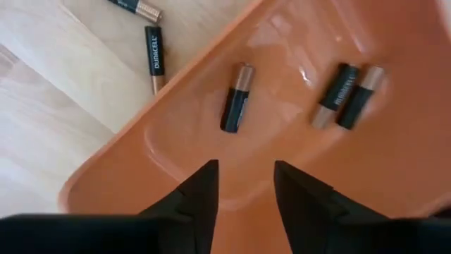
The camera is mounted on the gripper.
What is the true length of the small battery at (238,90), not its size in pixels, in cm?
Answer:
5 centimetres
